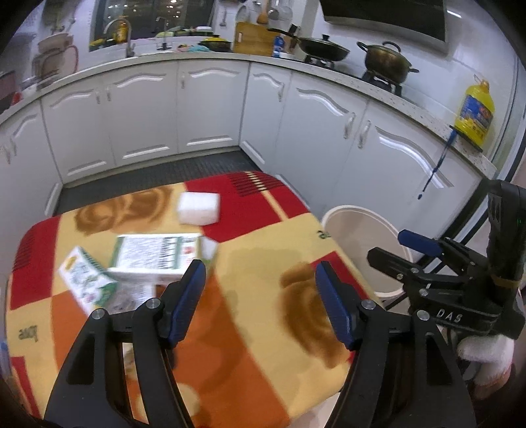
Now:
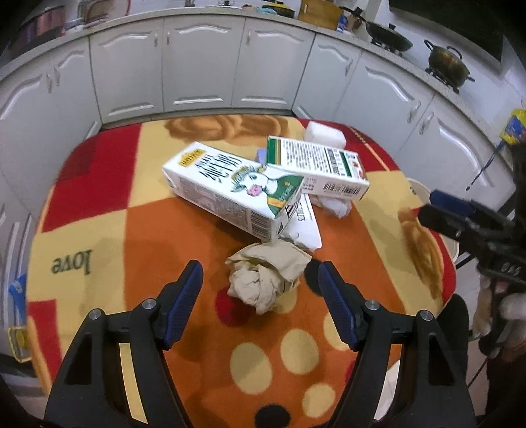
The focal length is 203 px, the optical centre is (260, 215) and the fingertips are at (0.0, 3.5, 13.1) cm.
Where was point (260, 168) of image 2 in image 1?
[97, 277]
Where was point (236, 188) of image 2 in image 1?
[82, 295]
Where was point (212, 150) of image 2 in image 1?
[82, 256]
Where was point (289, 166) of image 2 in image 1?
[122, 267]
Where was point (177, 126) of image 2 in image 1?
[82, 217]
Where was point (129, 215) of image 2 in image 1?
[52, 301]
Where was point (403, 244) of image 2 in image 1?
[281, 314]
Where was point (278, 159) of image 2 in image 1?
[117, 262]
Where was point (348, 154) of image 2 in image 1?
[187, 238]
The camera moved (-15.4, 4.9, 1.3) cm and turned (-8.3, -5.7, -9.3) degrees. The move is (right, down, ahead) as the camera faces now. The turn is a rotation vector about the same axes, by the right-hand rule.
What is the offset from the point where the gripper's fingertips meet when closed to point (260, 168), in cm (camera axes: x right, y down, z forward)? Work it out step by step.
In image 1: (97, 277)
Lens distortion: too large to triangulate
Estimated depth ≈ 15.5 cm
Right of the camera = (x − centre x) × depth / focal length = (260 − 260) × 15.5 / 203 = 0.0 cm
Down from the camera = (y − centre y) × depth / focal length = (168 − 215) × 15.5 / 203 = -3.6 cm
From the fingertips = (right, down, depth) − fingertips = (0.0, -3.6, 15.5) − (0.0, 3.5, 13.1) = (0.0, -7.1, 2.4) cm
Would the fingertips close on that exact spot? no
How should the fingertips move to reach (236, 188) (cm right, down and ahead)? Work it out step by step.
In image 1: (82, 295)
Lens distortion: too large to triangulate
Estimated depth ≈ 14.4 cm
Right of the camera = (x − centre x) × depth / focal length = (236 − 260) × 14.4 / 203 = -1.7 cm
Down from the camera = (y − centre y) × depth / focal length = (188 − 215) × 14.4 / 203 = -1.9 cm
From the fingertips = (right, down, depth) − fingertips = (-1.7, -1.9, 14.4) − (0.0, 3.5, 13.1) = (-1.7, -5.4, 1.3) cm
Would the fingertips close on that exact spot? no
